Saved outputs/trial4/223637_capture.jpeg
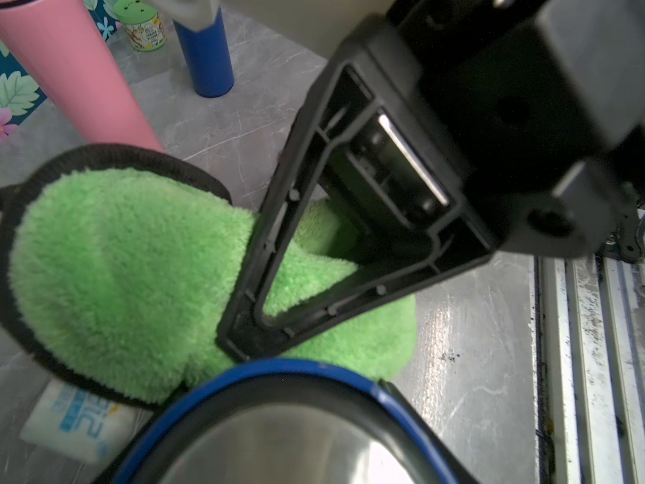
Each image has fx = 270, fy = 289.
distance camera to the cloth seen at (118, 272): 0.066 metres
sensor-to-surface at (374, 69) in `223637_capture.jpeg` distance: 0.065 metres
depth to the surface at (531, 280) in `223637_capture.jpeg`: 0.307 metres
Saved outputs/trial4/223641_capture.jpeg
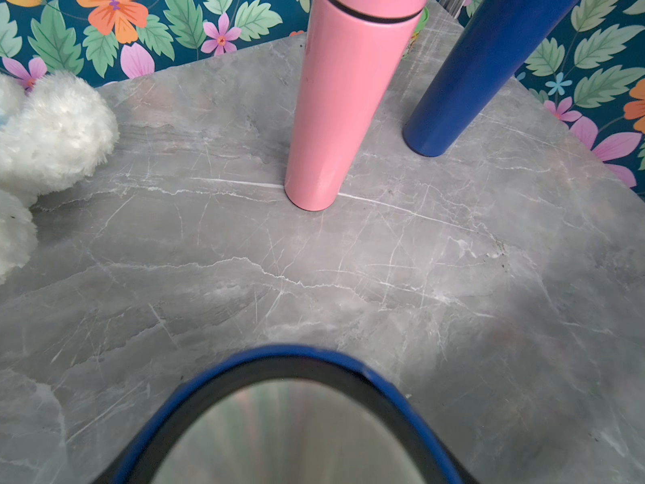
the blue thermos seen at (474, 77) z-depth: 0.290 metres
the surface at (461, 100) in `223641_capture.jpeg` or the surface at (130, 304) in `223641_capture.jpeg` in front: the surface at (130, 304) in `223641_capture.jpeg`
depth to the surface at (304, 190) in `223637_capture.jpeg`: 0.073 metres
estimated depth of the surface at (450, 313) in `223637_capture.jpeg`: 0.284 metres
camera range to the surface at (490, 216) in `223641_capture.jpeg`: 0.366 metres
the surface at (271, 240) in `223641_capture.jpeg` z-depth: 0.286 metres
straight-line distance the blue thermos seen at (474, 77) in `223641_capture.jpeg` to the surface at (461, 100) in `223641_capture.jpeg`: 0.025 metres
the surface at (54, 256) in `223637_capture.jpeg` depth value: 0.063 metres
